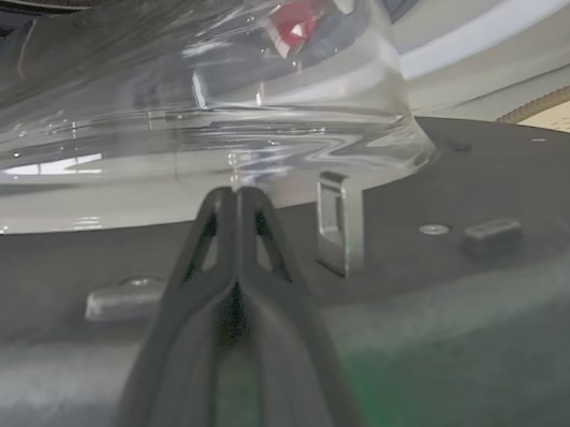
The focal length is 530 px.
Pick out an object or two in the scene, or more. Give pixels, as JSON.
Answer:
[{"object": "glass bowl", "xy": [154, 112]}]

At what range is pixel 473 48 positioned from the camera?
14.74 inches

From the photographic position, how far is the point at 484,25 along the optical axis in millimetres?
348

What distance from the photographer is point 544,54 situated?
16.55 inches

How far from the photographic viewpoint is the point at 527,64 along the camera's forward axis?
45.0 centimetres

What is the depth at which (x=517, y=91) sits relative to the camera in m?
0.529
